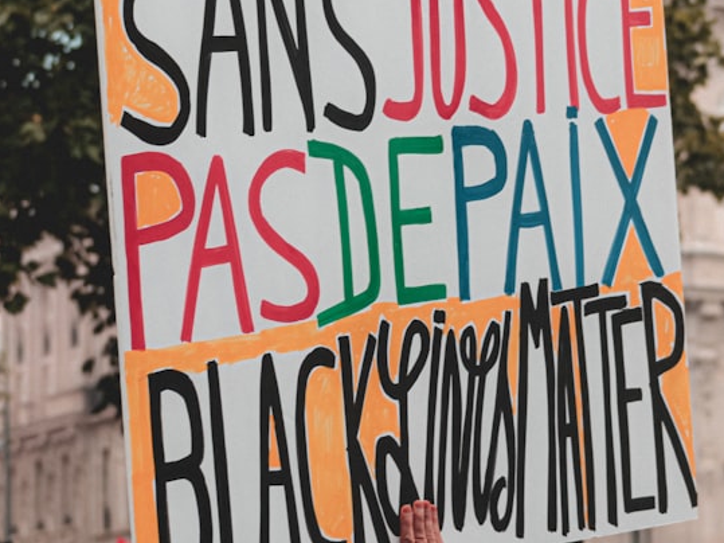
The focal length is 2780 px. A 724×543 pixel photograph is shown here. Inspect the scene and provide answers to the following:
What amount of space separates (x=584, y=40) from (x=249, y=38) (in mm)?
893

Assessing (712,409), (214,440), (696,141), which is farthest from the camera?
(712,409)

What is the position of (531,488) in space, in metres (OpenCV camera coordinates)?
(0.35, 0.44, 5.69)

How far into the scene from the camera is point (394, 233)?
563 cm

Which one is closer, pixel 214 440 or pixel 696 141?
pixel 214 440

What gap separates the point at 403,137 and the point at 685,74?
53.6ft

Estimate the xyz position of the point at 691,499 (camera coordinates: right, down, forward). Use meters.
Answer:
(0.70, 0.49, 5.94)

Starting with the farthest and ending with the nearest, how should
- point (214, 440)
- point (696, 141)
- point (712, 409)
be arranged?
point (712, 409) → point (696, 141) → point (214, 440)

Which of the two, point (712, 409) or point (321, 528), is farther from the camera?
point (712, 409)

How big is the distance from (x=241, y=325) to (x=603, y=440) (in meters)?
0.88

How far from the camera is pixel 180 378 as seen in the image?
5.29 metres

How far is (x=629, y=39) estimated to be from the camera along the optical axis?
612 centimetres

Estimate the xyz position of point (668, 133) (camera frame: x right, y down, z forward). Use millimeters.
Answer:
(664, -299, 6020)

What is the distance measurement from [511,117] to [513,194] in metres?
0.18

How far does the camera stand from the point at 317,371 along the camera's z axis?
5491 mm

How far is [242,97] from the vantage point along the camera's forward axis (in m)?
5.49

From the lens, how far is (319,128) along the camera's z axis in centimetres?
556

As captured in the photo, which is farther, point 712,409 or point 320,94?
point 712,409

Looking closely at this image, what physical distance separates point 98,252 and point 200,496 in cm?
1414

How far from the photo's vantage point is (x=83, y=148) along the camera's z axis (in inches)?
686

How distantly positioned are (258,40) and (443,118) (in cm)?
46

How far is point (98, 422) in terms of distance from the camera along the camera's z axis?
71.8 metres

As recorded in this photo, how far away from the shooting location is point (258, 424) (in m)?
5.38
